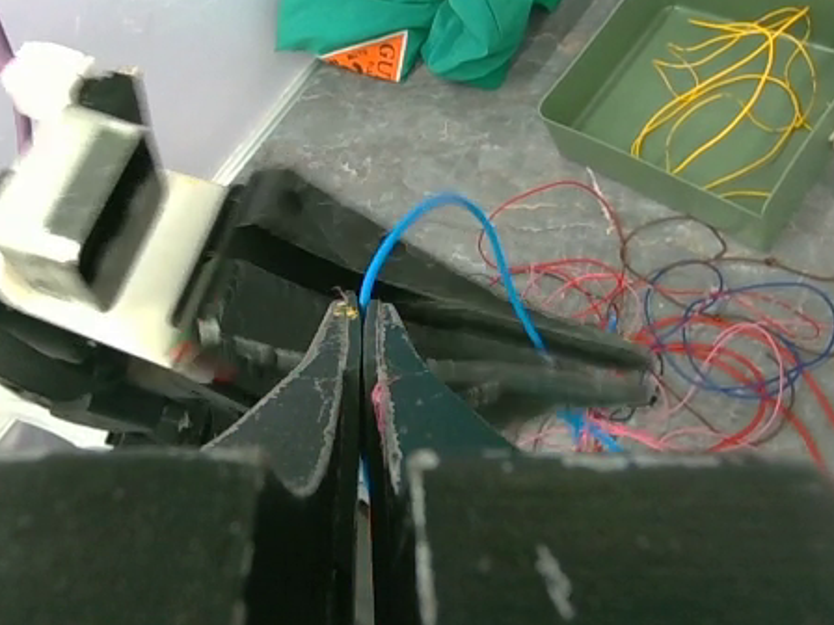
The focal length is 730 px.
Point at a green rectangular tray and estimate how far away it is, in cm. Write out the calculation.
Pixel: (611, 92)
Edges: (607, 22), (833, 132)
Apparent size = √((833 − 607)² + (132 − 22)²) = 251 px
Physical size ≈ 20.2 cm
Depth = focal length × physical size / apparent size = 730 × 20.2 / 251 = 58.7 cm
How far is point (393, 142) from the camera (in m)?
0.73
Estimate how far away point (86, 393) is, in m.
0.26
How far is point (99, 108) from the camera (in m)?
0.18
